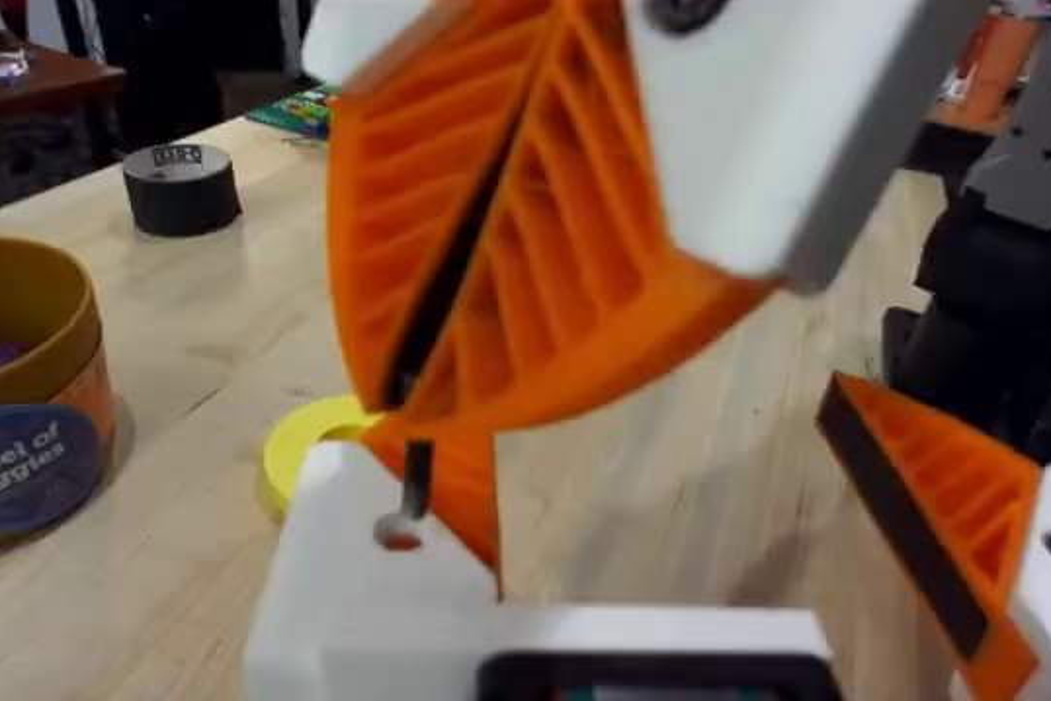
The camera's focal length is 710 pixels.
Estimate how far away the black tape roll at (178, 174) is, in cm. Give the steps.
True size ≈ 8.1 cm
Opposite edges: (129, 200), (232, 179)
Size in the image = √((232 - 129)² + (200 - 179)²) = 105 px
Distance = focal length · true size / size in the image = 710 · 8.1 / 105 = 54.8 cm
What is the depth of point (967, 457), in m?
0.164
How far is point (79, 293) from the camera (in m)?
0.353
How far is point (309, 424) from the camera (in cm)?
38.8
